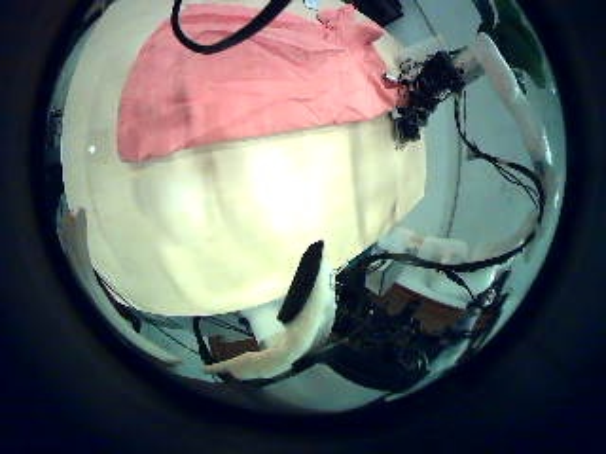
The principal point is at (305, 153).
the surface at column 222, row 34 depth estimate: 16.0 centimetres
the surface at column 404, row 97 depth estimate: 34.7 centimetres
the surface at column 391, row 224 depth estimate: 40.1 centimetres
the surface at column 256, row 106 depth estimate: 17.9 centimetres
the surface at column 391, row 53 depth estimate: 42.3 centimetres
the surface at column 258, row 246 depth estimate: 20.0 centimetres
